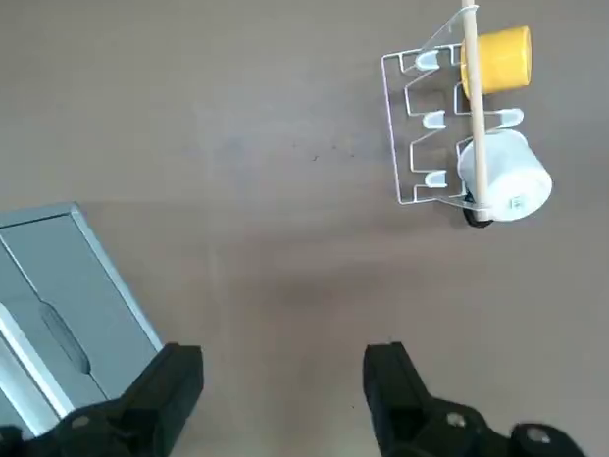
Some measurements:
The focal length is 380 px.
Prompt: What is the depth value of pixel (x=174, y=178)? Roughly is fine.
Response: 61 cm

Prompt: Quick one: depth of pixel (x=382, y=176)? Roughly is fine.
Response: 60 cm

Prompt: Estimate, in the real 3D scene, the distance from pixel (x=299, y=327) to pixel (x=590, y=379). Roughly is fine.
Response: 52 cm

